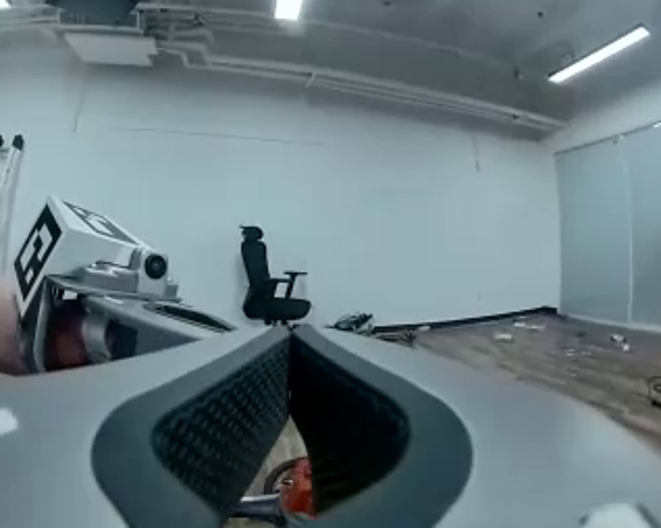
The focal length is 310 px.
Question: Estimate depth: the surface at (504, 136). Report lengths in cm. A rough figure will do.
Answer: 408

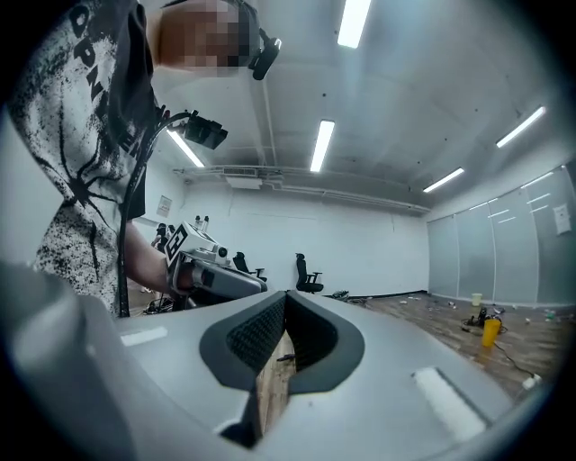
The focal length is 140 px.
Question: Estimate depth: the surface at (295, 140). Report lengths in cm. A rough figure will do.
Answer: 268

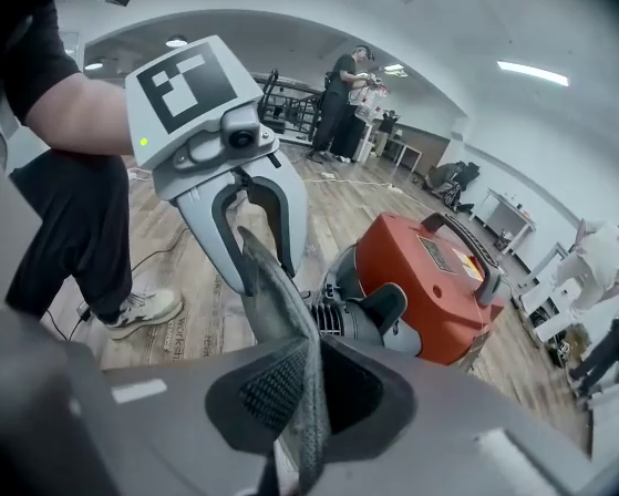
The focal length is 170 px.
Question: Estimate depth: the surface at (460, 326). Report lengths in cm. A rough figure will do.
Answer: 12

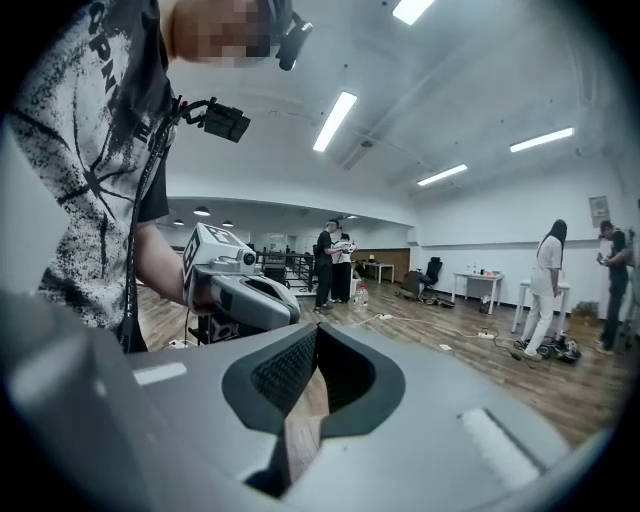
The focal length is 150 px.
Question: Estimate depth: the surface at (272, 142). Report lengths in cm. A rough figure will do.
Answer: 304

